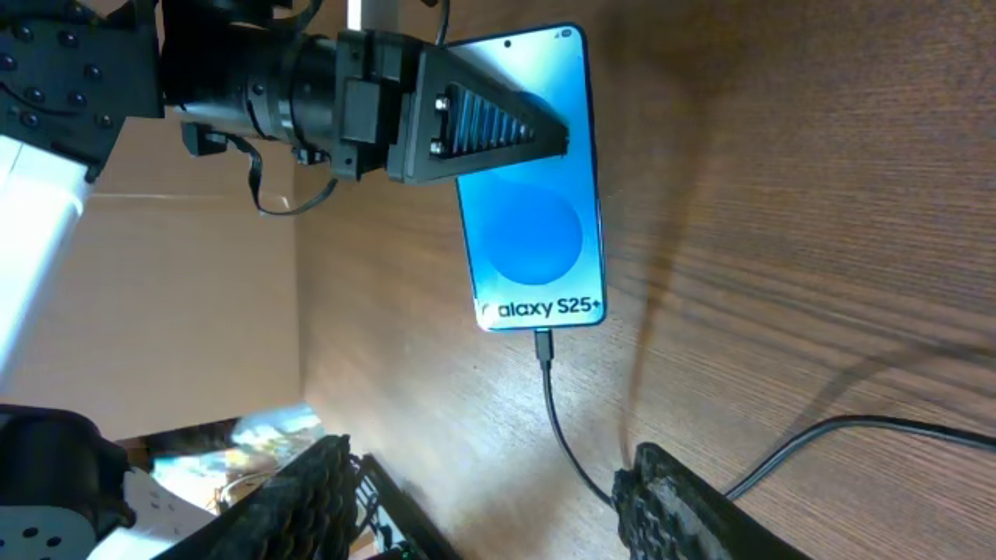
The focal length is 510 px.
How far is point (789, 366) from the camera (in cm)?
22.4
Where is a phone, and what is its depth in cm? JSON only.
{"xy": [531, 215], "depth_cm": 26.9}
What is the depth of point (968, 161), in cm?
17.1
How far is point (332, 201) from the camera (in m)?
0.74
